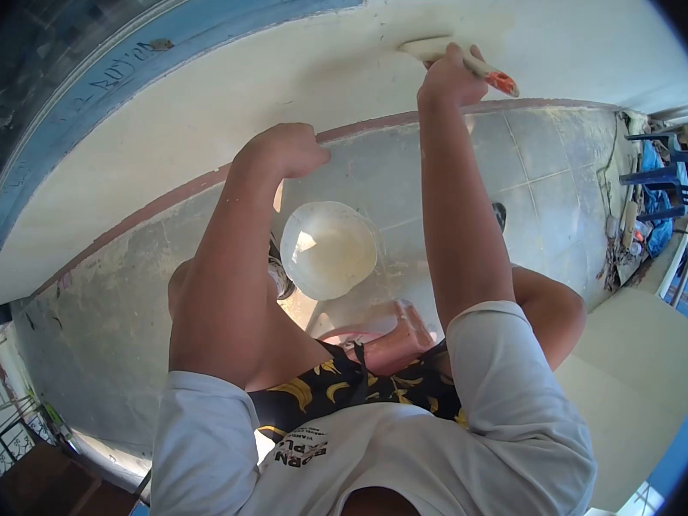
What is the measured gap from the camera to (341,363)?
454 millimetres

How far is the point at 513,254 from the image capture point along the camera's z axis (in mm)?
756

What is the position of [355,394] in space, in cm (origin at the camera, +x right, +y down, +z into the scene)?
(2.0, 21.7, 38.3)

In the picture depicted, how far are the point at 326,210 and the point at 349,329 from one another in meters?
0.365

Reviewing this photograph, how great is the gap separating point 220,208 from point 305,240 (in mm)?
419

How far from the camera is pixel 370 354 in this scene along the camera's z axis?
54.4cm

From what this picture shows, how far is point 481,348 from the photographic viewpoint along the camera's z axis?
0.641 ft

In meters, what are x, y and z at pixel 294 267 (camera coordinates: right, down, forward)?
(-0.113, 0.021, 0.597)

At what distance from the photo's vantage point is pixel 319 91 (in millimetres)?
394

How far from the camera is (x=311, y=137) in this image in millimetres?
256

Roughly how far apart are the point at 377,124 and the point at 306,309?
1.819 feet

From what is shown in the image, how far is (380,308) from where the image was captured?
748mm

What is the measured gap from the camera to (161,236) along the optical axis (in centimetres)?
69.0

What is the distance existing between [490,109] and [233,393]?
39.33 inches

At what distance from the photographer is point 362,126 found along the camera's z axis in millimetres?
643

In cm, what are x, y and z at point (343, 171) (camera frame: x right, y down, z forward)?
(0.0, -24.0, 70.8)

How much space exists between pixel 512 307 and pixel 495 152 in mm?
735
